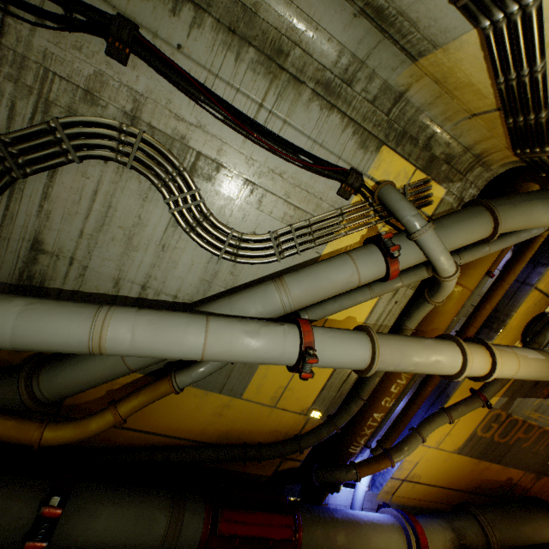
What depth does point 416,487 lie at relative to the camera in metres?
6.65

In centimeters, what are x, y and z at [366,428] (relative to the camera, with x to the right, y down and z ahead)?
(174, 291, 518)

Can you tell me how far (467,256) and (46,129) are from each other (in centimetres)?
561

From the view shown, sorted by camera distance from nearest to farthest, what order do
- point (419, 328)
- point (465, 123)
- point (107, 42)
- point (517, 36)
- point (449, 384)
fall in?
point (517, 36), point (107, 42), point (465, 123), point (419, 328), point (449, 384)

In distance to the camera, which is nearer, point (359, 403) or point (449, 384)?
point (359, 403)

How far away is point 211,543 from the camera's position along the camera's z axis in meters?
3.80

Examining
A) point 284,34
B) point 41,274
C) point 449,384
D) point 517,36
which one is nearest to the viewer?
point 517,36

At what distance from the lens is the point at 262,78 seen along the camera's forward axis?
10.5 feet

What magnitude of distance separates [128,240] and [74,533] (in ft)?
11.6

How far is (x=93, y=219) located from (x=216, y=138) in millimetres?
1767

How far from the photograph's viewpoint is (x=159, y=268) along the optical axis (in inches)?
144

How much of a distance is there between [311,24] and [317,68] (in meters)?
0.40

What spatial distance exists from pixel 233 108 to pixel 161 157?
39.5 inches

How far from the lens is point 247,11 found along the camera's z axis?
9.74 ft

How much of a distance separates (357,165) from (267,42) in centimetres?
178

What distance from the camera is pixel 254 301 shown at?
3354mm

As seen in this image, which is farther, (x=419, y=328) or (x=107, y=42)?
(x=419, y=328)

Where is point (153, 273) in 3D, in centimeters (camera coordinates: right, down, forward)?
(-162, -2, 366)

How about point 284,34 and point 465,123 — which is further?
point 465,123

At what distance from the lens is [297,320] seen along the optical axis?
129 inches

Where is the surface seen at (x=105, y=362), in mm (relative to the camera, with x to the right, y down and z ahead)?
(-1947, 1015, 3170)

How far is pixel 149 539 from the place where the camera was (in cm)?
353

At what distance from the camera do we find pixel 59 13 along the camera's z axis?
266 cm
